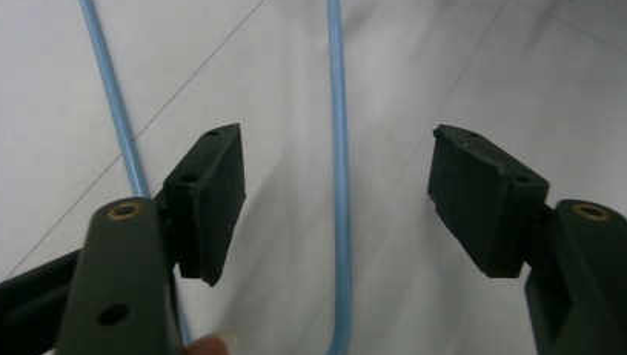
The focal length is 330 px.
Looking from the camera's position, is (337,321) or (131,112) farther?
(131,112)

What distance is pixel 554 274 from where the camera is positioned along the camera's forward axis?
6.7cm

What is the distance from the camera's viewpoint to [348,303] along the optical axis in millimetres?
110

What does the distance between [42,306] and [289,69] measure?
11.1 centimetres

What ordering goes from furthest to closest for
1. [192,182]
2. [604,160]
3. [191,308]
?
1. [604,160]
2. [191,308]
3. [192,182]

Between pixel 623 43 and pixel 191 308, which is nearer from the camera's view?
pixel 191 308

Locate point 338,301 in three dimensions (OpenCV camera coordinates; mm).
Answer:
(8, 41, 110)

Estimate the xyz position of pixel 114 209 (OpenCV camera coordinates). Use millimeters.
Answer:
(-43, 7, 71)

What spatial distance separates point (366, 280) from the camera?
11.3 centimetres

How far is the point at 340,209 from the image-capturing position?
0.395ft

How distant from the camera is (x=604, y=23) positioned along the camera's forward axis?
0.150m

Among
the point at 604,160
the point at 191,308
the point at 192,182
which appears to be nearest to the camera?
the point at 192,182

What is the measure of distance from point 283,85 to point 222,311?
0.088 meters

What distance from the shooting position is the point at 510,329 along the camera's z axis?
0.109 meters

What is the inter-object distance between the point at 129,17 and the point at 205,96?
0.053 metres

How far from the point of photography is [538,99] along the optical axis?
0.449ft

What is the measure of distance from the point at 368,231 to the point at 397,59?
7.5cm

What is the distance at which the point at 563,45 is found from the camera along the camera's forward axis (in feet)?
0.478

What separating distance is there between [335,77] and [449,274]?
3.43 inches

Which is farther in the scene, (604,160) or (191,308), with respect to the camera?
(604,160)

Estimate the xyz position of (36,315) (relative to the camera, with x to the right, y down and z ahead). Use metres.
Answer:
(-0.050, 0.025, 0.061)

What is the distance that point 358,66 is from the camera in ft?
0.459

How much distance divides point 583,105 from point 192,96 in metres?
0.160
